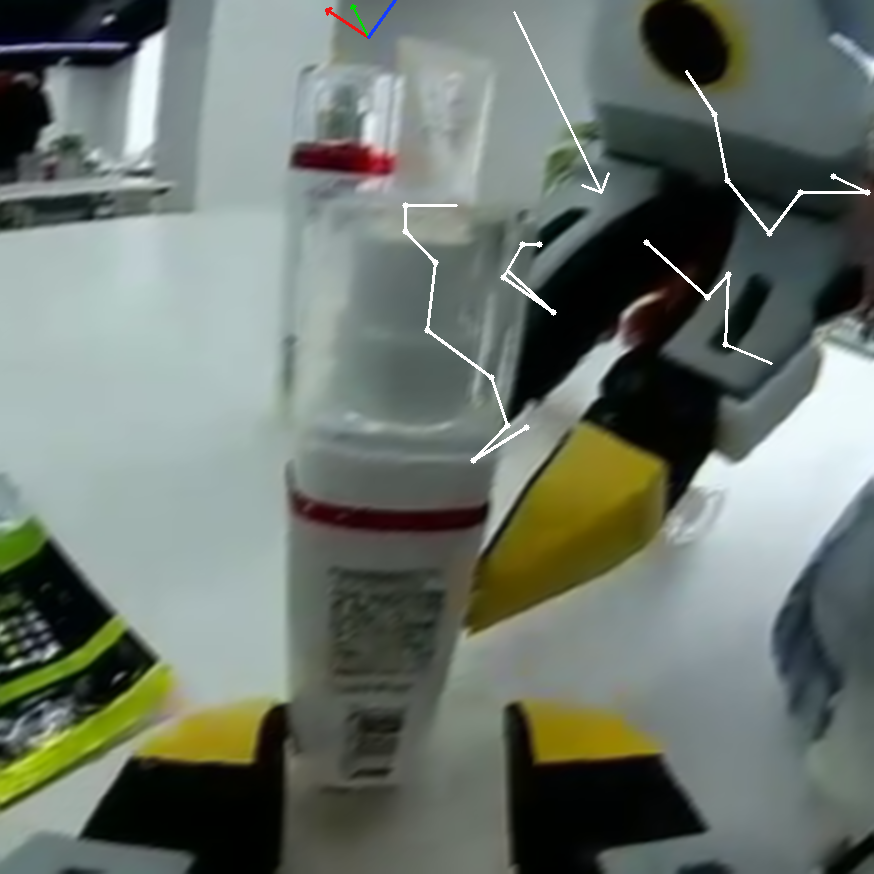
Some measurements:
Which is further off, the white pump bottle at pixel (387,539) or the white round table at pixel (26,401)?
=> the white round table
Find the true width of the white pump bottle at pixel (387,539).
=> around 2.8 centimeters
